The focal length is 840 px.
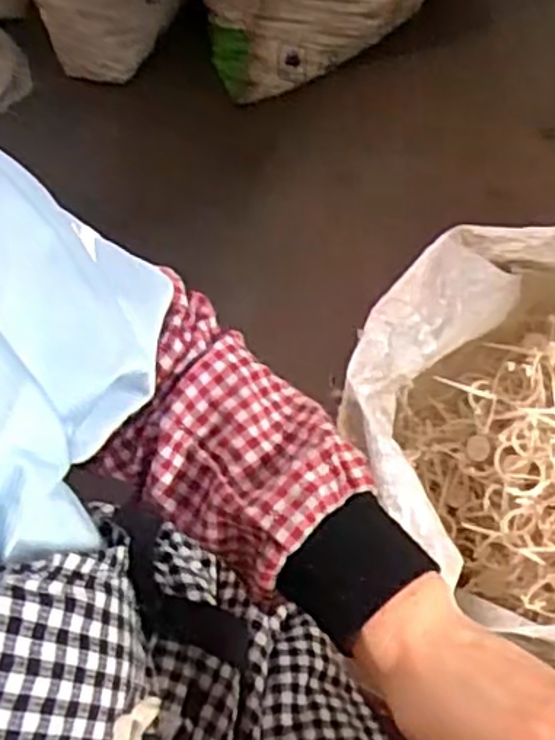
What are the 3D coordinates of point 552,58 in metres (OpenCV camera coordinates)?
(0.480, -0.541, 1.438)

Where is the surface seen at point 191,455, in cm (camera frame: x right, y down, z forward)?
(-3.9, 4.0, 39.9)

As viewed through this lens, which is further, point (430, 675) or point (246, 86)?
point (246, 86)

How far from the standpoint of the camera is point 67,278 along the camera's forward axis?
327 millimetres

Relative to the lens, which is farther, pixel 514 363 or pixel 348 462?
pixel 514 363

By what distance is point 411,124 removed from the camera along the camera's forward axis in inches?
57.66

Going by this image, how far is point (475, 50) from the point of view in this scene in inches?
56.61

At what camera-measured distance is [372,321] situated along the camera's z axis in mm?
986

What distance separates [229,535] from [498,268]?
30.00 inches

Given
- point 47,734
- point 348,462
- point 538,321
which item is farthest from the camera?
point 538,321

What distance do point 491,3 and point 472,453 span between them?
78.6cm

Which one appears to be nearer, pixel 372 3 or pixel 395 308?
pixel 395 308

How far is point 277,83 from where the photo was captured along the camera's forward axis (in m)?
1.510

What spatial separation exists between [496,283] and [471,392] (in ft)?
0.513

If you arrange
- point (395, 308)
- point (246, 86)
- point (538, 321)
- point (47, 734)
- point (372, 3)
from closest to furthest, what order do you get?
point (47, 734) < point (395, 308) < point (538, 321) < point (372, 3) < point (246, 86)

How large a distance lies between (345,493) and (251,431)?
0.052 meters

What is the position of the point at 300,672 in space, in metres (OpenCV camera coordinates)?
(0.015, 0.181, 0.502)

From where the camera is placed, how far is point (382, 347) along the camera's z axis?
996 millimetres

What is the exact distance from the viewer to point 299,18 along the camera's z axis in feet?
4.494

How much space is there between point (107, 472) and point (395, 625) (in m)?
0.156

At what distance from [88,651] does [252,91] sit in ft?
4.463

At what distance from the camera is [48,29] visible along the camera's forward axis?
1.313m

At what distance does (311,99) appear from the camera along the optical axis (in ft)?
4.706
